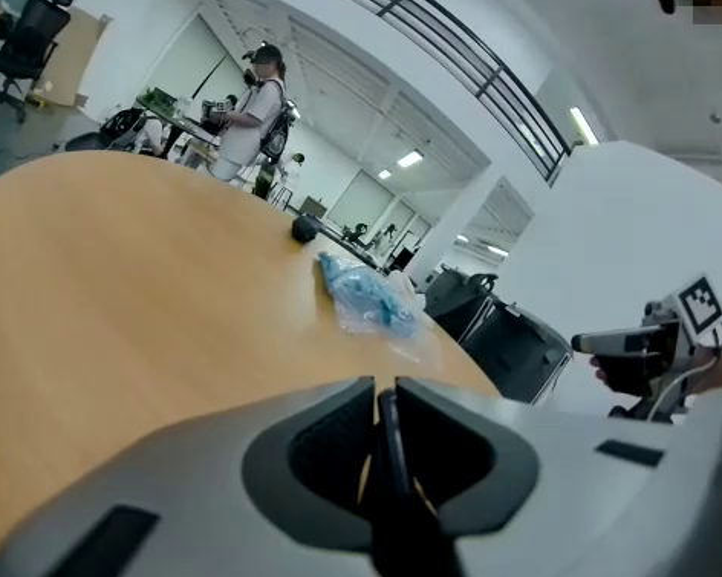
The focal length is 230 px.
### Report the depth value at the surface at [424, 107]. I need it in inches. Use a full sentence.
The camera is separated from the surface at [424, 107] by 79.4 inches.

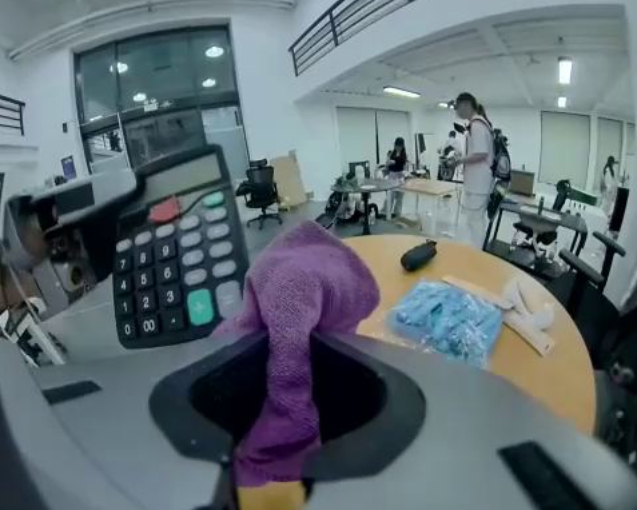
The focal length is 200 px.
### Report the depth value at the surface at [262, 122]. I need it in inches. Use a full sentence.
The camera is separated from the surface at [262, 122] by 141.2 inches.

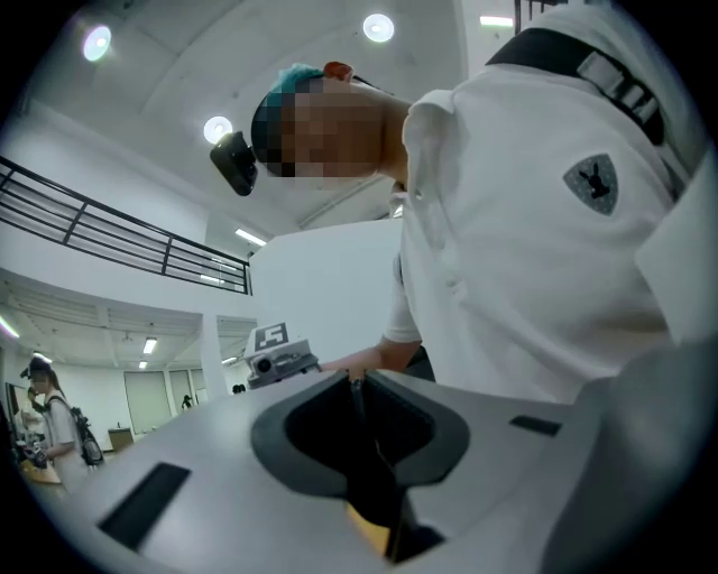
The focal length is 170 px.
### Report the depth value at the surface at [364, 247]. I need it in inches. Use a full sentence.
The camera is separated from the surface at [364, 247] by 86.4 inches.

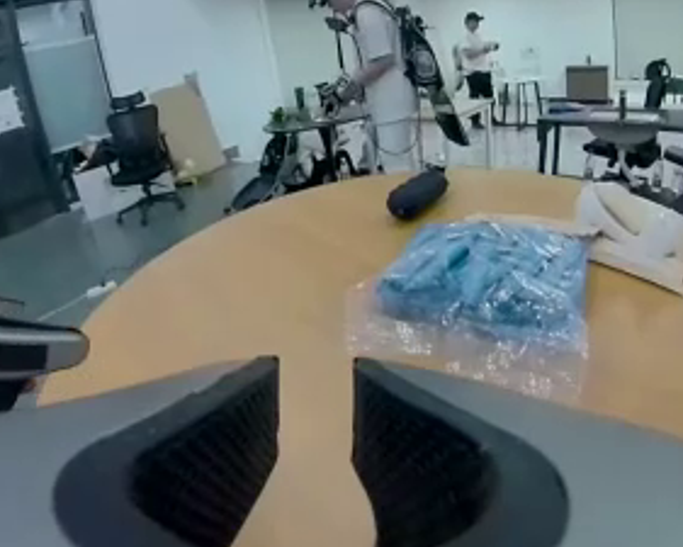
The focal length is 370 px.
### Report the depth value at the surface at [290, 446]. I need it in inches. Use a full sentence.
The camera is separated from the surface at [290, 446] by 12.8 inches.

